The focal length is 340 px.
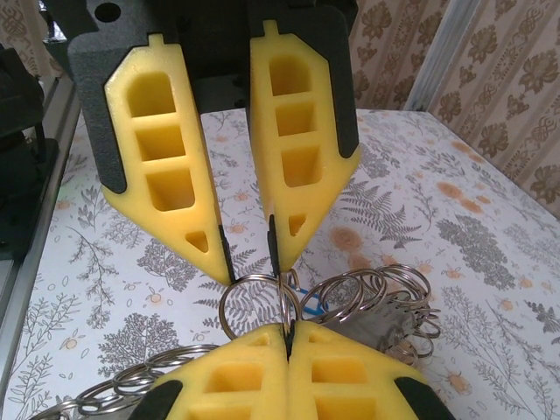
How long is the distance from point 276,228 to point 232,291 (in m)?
0.257

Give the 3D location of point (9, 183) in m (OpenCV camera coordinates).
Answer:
(-0.277, -0.027, 0.343)

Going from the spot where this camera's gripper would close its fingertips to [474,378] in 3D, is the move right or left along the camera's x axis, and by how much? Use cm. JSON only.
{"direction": "right", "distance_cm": 17.4}

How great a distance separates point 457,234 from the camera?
46.2 cm

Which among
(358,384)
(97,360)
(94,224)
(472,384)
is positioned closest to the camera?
(358,384)

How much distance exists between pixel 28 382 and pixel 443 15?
89.6cm

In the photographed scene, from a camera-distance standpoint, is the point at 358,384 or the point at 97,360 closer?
the point at 358,384

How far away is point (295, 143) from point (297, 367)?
54 mm

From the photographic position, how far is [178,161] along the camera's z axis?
85 millimetres

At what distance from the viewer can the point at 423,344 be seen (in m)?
0.325

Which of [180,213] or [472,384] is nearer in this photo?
[180,213]

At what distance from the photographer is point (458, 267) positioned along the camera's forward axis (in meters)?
0.414

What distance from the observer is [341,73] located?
0.090 meters

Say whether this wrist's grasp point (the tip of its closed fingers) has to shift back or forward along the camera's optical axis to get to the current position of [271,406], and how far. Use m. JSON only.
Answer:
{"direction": "back", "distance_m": 0.038}

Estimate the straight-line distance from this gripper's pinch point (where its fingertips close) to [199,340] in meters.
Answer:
0.223

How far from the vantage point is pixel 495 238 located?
47.0cm

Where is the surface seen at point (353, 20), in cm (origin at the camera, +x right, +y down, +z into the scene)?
(2.4, -6.6, 11.8)

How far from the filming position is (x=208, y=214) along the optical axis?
87 millimetres

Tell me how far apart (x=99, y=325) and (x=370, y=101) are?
0.744 meters

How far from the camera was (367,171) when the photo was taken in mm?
542

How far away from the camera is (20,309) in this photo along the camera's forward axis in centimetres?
28.4

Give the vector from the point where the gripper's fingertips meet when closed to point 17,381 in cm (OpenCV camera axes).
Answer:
(-19.2, 8.8, 15.0)

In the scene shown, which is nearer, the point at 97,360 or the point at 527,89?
the point at 97,360

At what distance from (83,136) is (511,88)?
74.4 centimetres

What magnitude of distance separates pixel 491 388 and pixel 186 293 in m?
0.291

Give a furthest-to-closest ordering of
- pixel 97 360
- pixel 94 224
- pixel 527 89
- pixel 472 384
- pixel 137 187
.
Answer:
pixel 527 89 → pixel 94 224 → pixel 472 384 → pixel 97 360 → pixel 137 187

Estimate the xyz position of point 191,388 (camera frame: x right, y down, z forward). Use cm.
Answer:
(-1.6, 3.2, 6.1)
